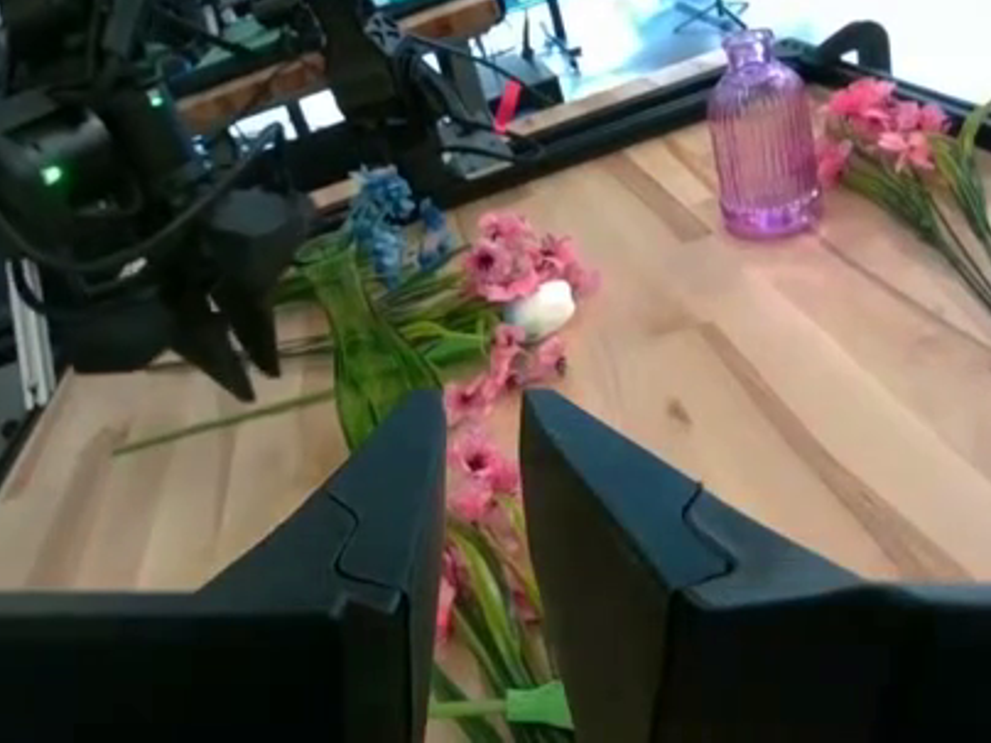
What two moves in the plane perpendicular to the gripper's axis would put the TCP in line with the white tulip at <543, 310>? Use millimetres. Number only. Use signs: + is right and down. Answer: (57, 127)
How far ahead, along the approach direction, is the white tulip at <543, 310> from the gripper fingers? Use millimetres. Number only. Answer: 380
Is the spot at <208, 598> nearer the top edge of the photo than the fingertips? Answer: no
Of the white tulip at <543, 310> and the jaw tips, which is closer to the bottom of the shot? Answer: the jaw tips
